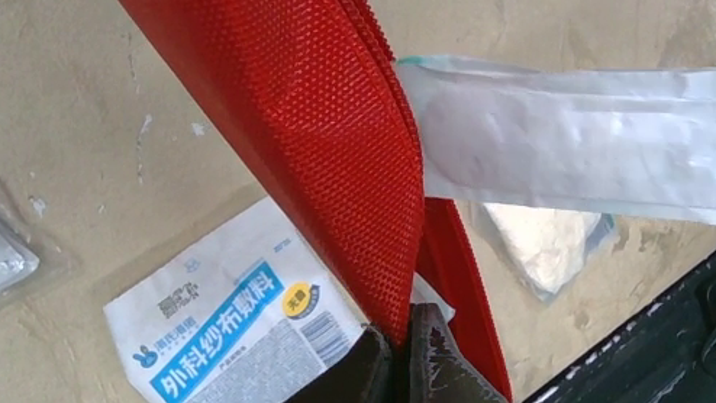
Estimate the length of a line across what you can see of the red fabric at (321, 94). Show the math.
Real size ≈ 3.1 cm
Edges: (241, 156), (386, 45)
Size in the image = √((386 - 241)² + (156 - 45)²) = 183 px
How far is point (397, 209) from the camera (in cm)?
11.2
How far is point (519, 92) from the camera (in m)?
0.110
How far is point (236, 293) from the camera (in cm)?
28.5
